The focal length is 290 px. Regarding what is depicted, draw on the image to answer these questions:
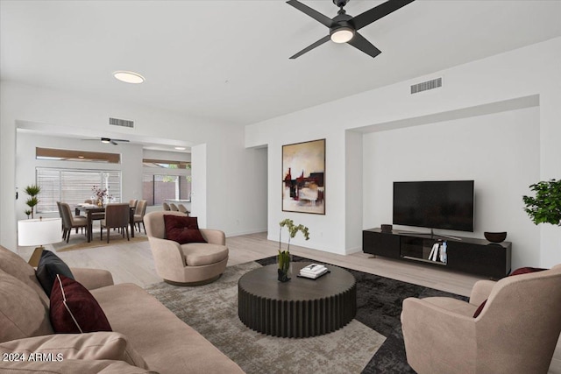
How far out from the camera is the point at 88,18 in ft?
9.56

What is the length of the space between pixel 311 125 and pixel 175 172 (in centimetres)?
771

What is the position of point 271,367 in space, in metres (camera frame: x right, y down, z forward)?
(-0.07, 1.28, 2.04)

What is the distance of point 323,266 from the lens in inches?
122

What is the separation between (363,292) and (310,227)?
267cm

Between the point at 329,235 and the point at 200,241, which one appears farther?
the point at 329,235

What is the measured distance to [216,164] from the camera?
7.16 meters

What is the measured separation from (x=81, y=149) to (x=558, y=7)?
1126 centimetres

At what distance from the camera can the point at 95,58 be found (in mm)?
3777

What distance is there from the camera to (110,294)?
7.20ft

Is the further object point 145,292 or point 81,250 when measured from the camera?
point 81,250

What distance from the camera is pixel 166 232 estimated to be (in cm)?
413

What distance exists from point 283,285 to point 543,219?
203cm

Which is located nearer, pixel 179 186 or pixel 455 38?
pixel 455 38

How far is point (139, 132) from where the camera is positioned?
5.93m

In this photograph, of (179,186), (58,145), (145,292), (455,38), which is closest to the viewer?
(145,292)

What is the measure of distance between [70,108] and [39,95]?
445 millimetres

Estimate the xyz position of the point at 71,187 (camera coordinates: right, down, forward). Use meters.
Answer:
(-6.89, 0.03, 9.47)

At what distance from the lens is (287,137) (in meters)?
6.54

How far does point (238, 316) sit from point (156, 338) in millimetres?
1333

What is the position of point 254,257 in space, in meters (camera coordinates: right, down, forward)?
(-0.47, 1.28, 5.18)

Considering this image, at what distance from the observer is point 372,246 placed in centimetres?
503

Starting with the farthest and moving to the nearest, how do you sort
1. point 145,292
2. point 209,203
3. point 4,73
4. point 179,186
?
1. point 179,186
2. point 209,203
3. point 4,73
4. point 145,292
